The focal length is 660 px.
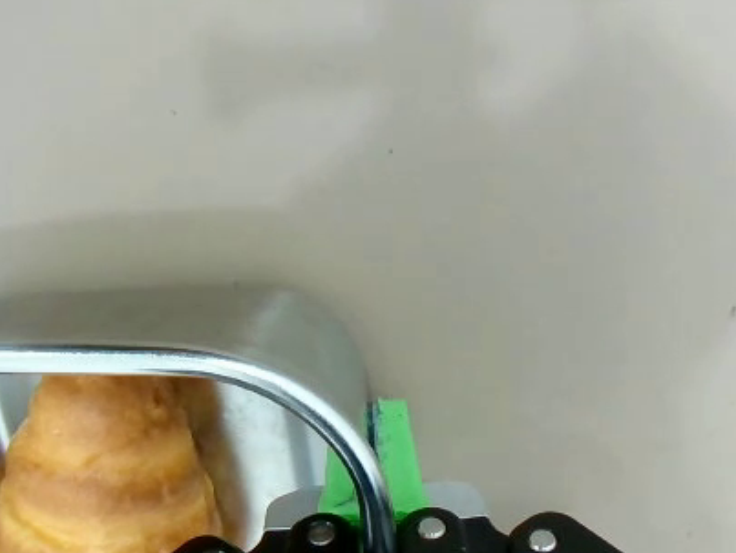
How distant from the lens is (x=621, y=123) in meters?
0.132

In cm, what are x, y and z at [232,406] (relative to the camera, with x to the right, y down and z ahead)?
(-3.4, 3.2, 16.2)

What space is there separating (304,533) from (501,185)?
3.18 inches

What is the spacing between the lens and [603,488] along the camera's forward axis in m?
0.155

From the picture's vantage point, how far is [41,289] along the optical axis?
6.06 inches

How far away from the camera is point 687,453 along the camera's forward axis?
0.151 metres

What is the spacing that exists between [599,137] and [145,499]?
0.426 feet

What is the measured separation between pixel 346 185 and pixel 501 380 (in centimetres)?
5.7

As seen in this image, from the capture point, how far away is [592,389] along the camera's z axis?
148 millimetres

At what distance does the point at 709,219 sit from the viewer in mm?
135

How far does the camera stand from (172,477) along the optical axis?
0.147 metres

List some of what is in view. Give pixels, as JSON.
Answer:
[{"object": "filled tub", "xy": [265, 338]}]

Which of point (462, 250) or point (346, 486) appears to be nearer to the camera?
point (346, 486)

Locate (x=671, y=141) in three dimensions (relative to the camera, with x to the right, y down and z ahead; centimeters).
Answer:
(6.5, -3.0, 13.2)

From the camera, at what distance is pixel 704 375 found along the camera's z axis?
0.145m

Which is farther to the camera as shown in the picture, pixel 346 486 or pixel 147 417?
pixel 147 417

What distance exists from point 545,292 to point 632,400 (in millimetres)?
36
